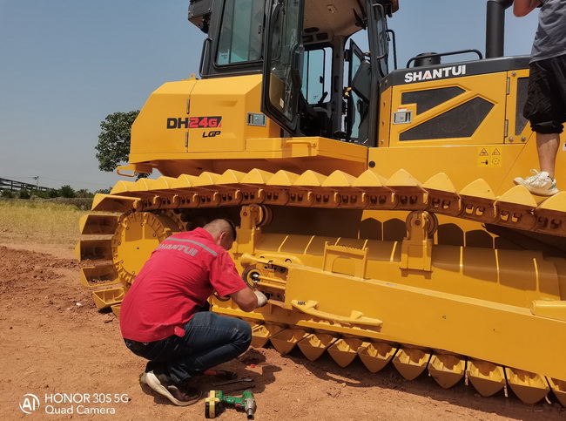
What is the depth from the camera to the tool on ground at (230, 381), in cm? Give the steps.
Opposite edges: (212, 383), (253, 379)
True size across the view ≈ 28.1 cm
Size in pixels = sqrt((253 - 212)^2 + (383 - 379)^2) = 41 px
Focal length ≈ 450 px
Depth = focal length * true size / size in pixels = 450 * 28.1 / 41 = 308.4 cm
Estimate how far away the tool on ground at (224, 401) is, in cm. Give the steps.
Opposite edges: (204, 404), (256, 405)
True size across the view ≈ 30.9 cm
Size in pixels = sqrt((256 - 204)^2 + (405 - 404)^2) = 52 px
Depth = focal length * true size / size in pixels = 450 * 30.9 / 52 = 267.4 cm
